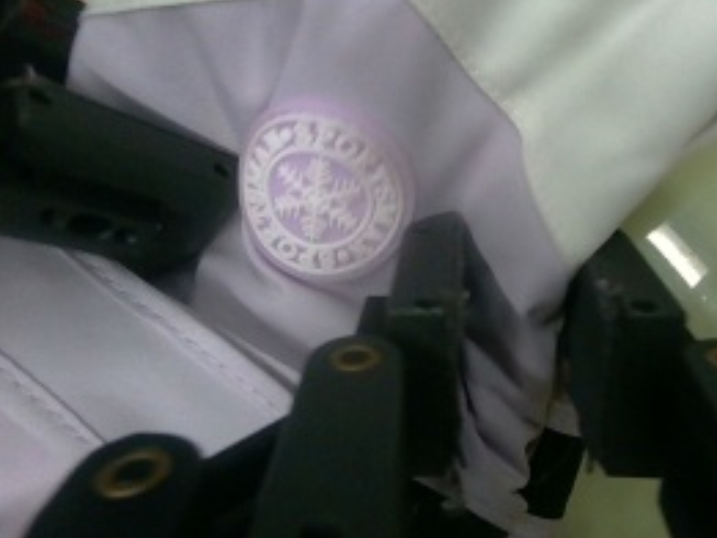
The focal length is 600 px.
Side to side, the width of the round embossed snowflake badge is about 2.5cm.
